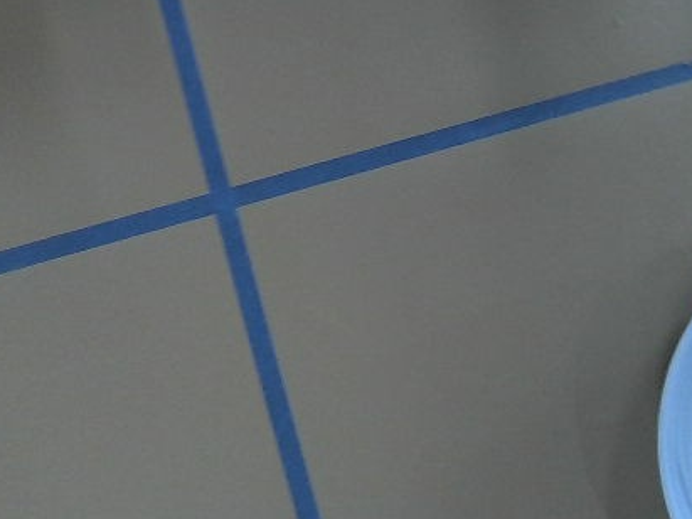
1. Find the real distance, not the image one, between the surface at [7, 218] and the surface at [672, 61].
323 millimeters
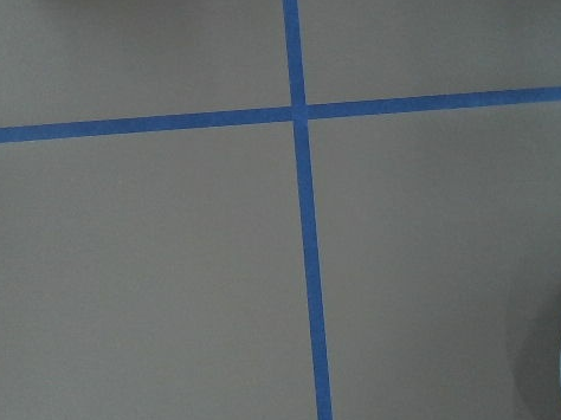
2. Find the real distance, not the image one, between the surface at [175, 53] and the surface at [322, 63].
98 millimeters
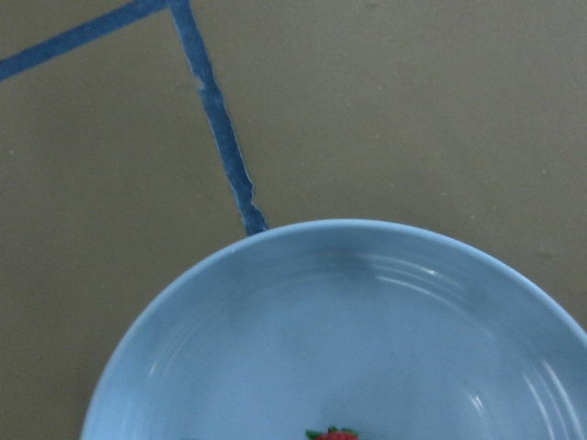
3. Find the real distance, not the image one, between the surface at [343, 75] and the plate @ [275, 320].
107 millimeters
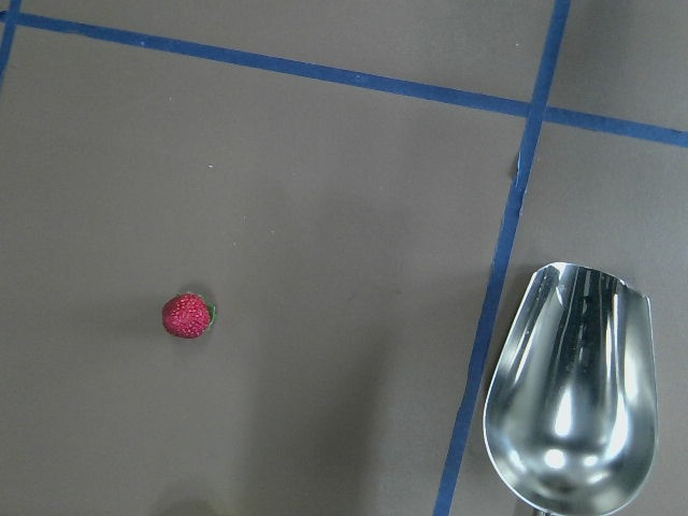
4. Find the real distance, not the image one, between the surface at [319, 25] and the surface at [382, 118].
82 millimeters
